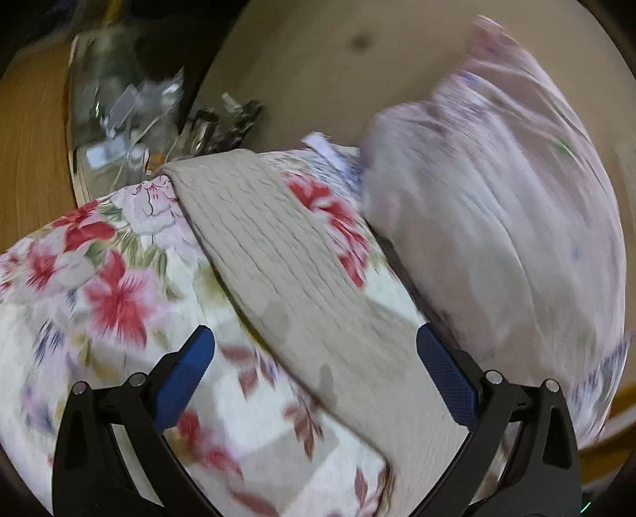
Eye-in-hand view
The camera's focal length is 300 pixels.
Query: So how far away from us is the point at <532, 329> in this picture?
Result: Maybe 24.0cm.
Query: Compare the point at <193, 470> with the point at <565, 270>: which one is closer to the camera?
Result: Pretty sure it's the point at <193, 470>.
Query: Tell me how far into the scene the point at <219, 331> sits, measured from the camera.
Result: 18.7cm.
